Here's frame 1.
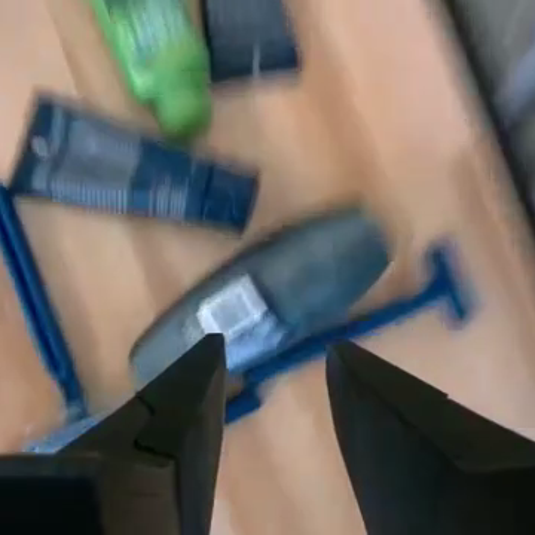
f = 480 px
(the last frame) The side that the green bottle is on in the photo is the left.
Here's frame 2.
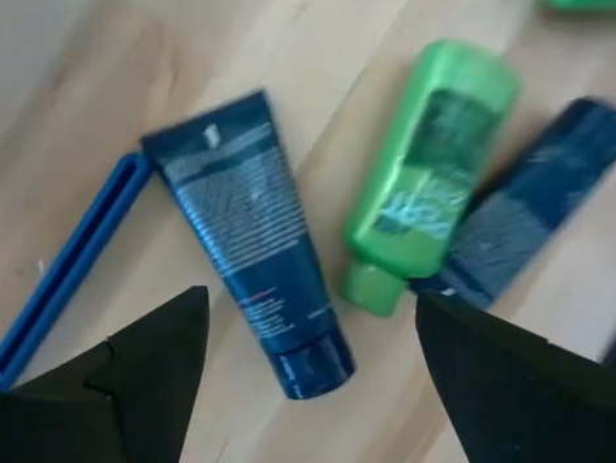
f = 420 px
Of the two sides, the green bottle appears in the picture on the right.
